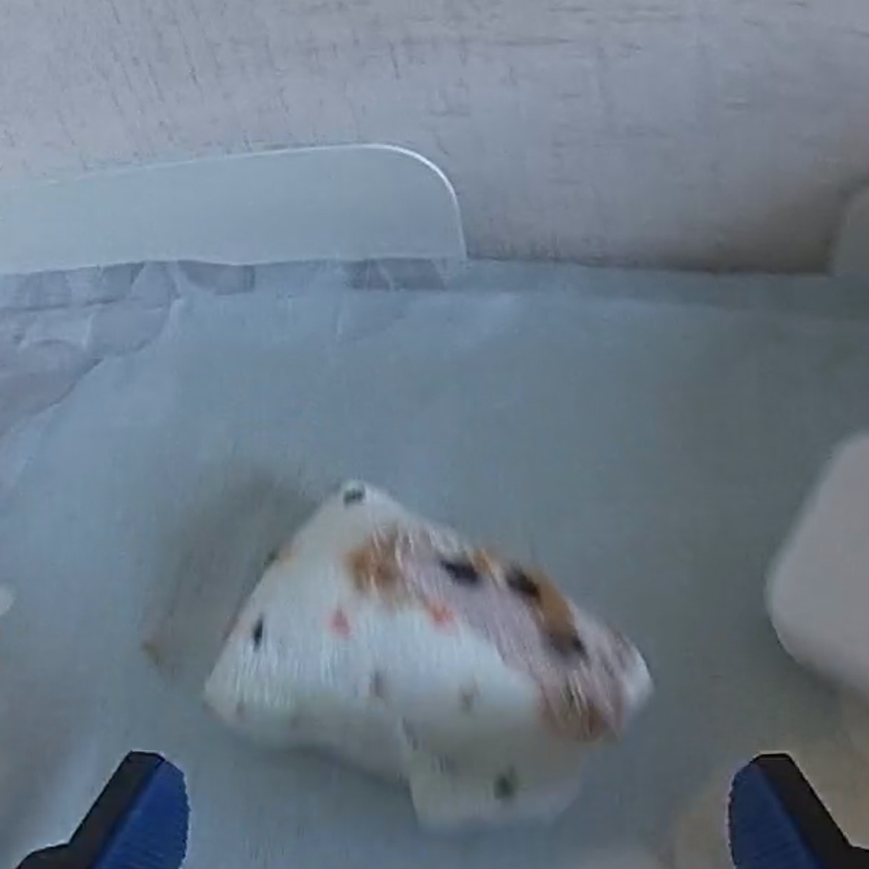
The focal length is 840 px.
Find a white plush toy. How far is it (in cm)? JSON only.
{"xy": [392, 646], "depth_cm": 13.7}
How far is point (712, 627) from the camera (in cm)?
16.3
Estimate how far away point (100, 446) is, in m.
0.212
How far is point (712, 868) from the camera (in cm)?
13.9
